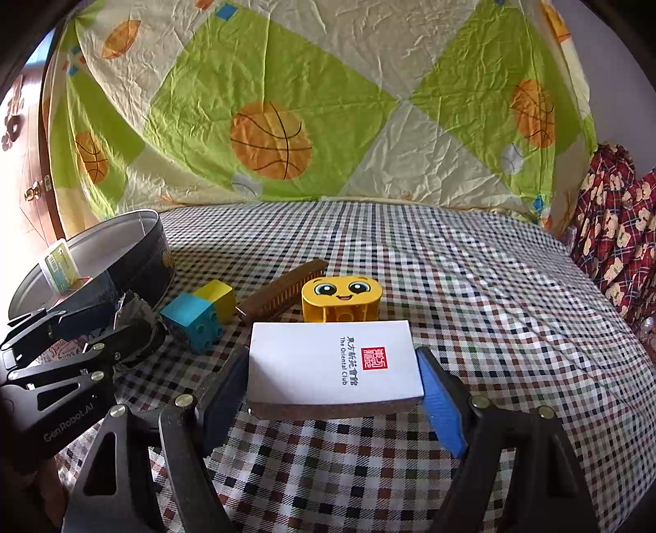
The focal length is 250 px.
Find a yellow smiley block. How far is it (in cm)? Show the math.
Position in the image: (338, 298)
Endpoints: (302, 299), (380, 298)
Span in pixels = sqrt((380 - 302)^2 + (299 - 298)^2) = 78 px
True span: about 5.7 cm
Distance = focal length * true span / span in pixels = 250 * 5.7 / 78 = 18.3 cm
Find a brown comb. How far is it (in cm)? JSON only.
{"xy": [276, 297], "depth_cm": 20.1}
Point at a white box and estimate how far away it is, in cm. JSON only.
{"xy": [333, 369], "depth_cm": 10.1}
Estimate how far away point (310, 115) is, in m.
0.369
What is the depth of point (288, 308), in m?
0.217
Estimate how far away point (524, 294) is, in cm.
23.2
